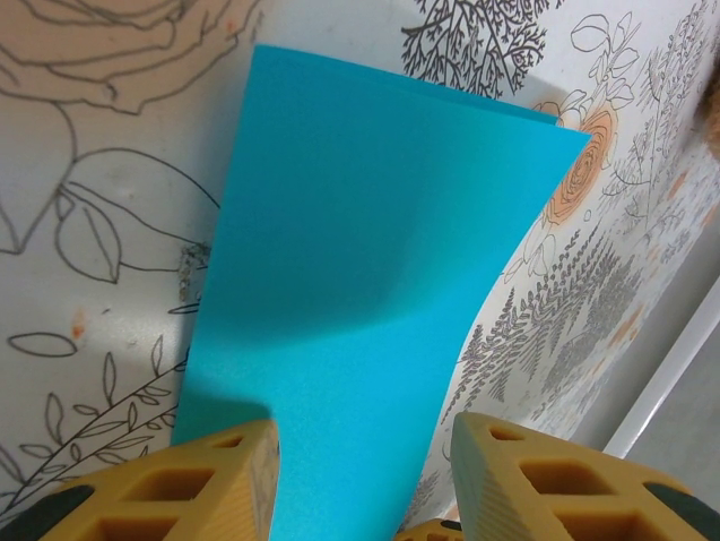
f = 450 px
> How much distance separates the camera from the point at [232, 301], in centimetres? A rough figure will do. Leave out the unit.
7
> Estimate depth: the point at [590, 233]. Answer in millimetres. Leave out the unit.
191
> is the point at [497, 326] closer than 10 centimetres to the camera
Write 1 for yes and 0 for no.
0
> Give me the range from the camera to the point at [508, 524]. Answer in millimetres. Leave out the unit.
61
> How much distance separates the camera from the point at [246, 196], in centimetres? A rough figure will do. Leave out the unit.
6
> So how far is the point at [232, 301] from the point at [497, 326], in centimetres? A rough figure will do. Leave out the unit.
12
